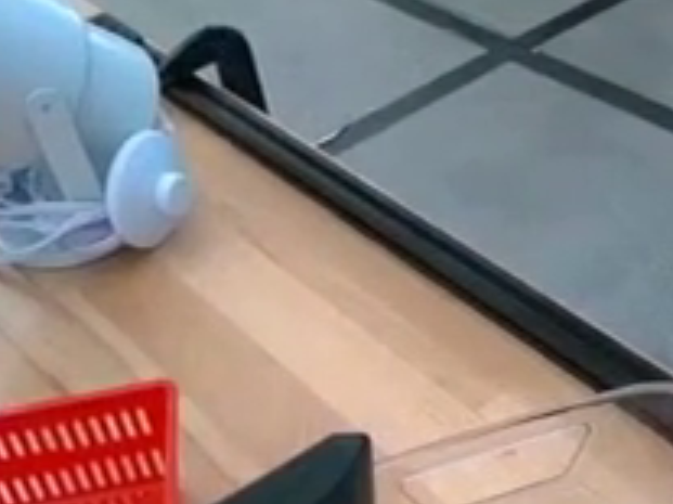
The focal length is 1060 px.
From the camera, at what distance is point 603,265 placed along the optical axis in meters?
1.889

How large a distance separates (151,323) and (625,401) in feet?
1.042

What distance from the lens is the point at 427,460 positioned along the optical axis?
387 millimetres

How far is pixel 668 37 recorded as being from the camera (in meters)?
2.480

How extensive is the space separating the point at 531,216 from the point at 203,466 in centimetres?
157.6

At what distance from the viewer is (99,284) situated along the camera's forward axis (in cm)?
65.7

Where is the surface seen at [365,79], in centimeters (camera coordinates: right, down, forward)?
(8.0, -40.1, 252.0)

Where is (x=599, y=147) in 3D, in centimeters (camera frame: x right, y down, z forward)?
(55.5, -22.0, 217.4)

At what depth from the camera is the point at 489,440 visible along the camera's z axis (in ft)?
1.250

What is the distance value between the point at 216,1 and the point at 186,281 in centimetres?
239.6

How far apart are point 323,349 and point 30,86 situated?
20.8 centimetres

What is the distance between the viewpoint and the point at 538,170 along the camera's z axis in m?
2.145

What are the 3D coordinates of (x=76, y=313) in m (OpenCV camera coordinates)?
(-0.143, 0.036, 0.639)

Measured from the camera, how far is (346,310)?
23.70 inches

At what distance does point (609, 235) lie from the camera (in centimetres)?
195.2

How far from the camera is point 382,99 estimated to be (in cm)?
244.5
